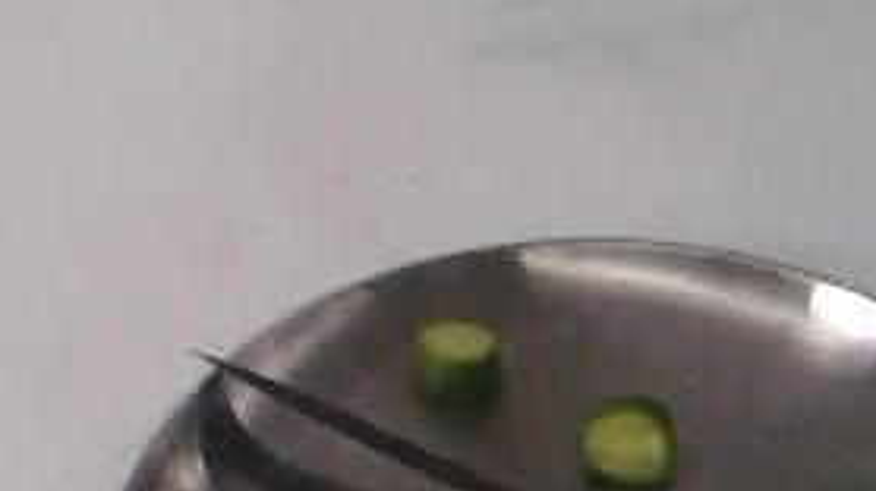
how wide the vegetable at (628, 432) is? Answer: approx. 2.5 cm
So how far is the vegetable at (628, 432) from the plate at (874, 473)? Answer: approx. 6.7 cm
